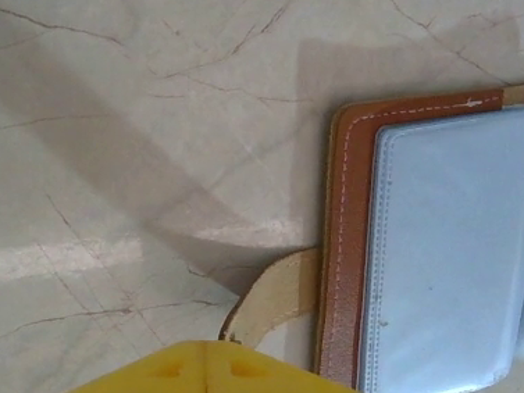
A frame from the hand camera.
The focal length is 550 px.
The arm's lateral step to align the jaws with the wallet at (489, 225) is 0.085 m right.
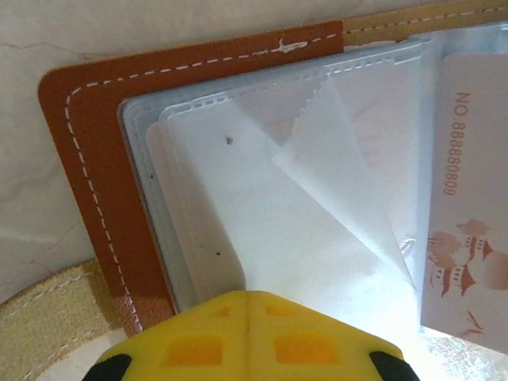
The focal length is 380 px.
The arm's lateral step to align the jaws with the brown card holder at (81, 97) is 0.029 m left.
